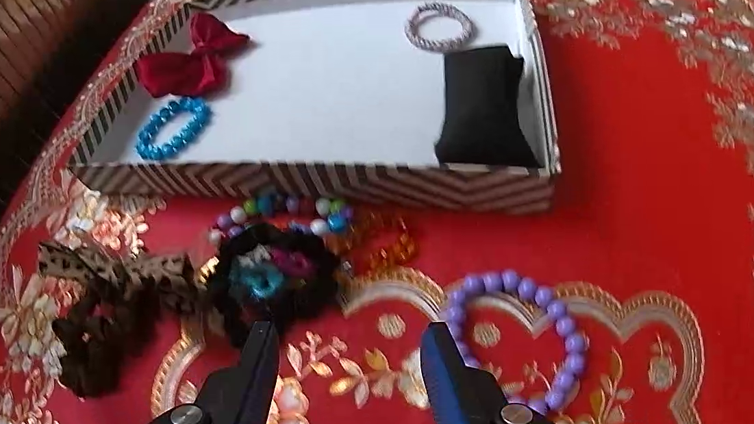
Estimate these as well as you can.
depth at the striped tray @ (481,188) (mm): 194
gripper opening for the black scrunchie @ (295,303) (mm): 63
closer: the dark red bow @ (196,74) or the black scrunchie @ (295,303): black scrunchie
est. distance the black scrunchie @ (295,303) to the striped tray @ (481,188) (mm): 106
